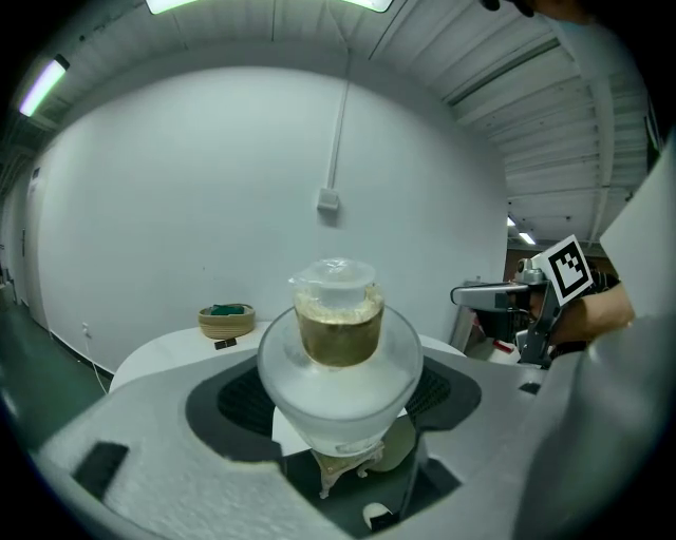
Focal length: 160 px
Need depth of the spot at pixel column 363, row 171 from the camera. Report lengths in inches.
~29.1 inches
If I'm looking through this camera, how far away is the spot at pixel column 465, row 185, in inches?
~38.6 inches
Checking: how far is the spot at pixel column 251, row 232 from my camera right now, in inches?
~24.8 inches
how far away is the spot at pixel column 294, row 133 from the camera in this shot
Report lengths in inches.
~24.3 inches
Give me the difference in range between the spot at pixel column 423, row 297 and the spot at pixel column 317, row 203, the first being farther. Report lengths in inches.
~11.2 inches
